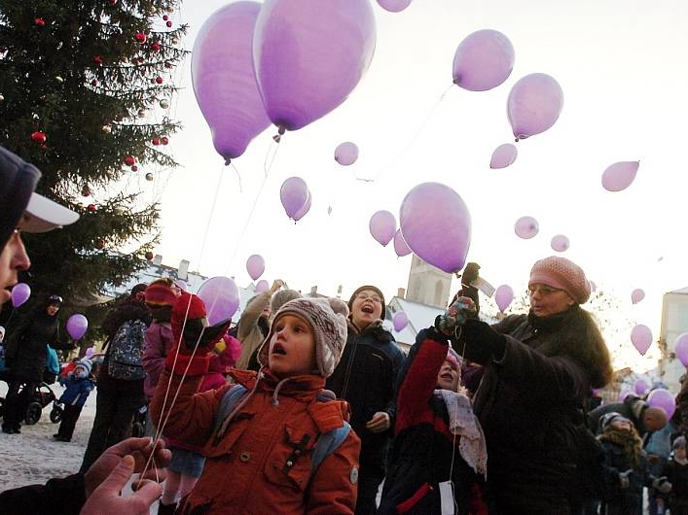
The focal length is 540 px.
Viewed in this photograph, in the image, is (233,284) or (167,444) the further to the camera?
(233,284)

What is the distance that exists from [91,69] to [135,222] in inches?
121

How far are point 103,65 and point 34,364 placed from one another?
6100 mm

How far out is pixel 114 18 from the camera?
10.2m

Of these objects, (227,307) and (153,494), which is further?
(227,307)

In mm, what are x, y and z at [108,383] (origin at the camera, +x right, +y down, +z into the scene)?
(-1984, 1062, 4522)

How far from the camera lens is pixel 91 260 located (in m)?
9.81

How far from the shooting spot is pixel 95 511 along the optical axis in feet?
3.62

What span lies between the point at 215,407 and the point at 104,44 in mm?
9895

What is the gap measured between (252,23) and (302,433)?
2.15 meters

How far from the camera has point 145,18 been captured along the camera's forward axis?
10.4 metres

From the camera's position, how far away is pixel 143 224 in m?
10.4

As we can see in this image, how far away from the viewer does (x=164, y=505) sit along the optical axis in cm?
355

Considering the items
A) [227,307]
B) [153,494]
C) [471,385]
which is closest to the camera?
[153,494]

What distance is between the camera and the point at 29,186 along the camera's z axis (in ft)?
3.47

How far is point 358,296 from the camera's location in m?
4.14

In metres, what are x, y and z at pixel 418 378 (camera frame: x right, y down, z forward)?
(0.34, 0.54, 2.44)

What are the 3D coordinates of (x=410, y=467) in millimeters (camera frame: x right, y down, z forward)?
(314, 1002, 2579)

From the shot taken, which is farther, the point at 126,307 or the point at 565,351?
the point at 126,307

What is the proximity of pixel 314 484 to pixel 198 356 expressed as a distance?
0.66 meters

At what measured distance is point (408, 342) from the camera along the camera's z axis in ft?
146

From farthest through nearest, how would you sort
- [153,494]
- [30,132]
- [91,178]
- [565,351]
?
[91,178], [30,132], [565,351], [153,494]

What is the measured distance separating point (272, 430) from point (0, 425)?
659 cm
